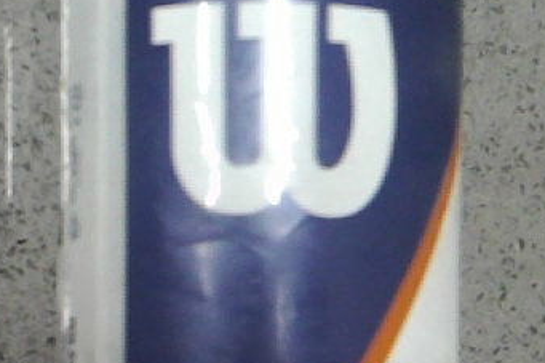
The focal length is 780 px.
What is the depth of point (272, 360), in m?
0.106
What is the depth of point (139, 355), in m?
0.109
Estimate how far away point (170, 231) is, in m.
0.107
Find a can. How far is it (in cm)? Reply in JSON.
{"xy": [262, 27], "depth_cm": 10.4}
